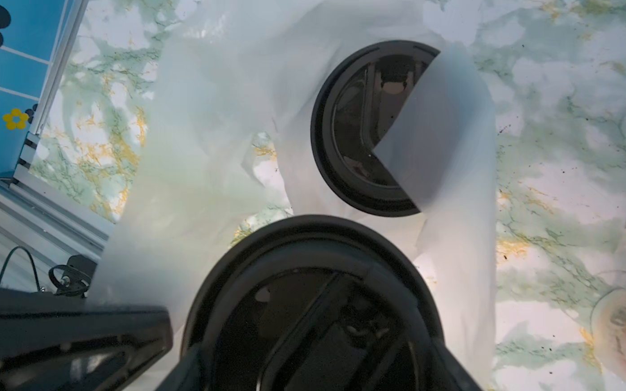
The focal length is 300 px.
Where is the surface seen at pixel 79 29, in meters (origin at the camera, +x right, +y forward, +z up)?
(-0.327, 0.404, 0.216)

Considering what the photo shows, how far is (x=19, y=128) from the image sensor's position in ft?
1.388

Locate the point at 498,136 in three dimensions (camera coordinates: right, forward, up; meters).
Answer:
(0.189, 0.312, 0.057)

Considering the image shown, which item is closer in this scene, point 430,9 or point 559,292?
point 559,292

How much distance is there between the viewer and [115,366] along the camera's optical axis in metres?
0.111

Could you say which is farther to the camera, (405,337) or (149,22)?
(149,22)

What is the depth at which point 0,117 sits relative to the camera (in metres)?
0.403

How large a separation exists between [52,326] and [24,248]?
441mm

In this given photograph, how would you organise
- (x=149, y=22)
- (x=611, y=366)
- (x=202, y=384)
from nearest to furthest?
(x=202, y=384), (x=611, y=366), (x=149, y=22)

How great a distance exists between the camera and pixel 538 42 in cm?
30.7

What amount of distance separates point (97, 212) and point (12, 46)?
9.27 inches

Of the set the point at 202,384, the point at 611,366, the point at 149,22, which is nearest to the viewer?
the point at 202,384

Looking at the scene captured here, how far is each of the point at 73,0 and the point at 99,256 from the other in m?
0.341

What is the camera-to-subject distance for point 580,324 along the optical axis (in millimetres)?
297

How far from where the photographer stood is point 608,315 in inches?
10.87

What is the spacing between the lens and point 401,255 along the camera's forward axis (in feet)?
0.314

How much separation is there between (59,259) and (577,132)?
62.2 cm

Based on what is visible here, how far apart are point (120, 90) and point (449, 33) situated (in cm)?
40.6

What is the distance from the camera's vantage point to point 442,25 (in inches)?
12.67

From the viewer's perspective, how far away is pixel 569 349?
0.298 meters

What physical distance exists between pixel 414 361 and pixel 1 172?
60.0cm

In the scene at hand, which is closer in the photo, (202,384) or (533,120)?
(202,384)

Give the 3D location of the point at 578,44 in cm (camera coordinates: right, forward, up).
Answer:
(26.1, 30.1, 14.0)
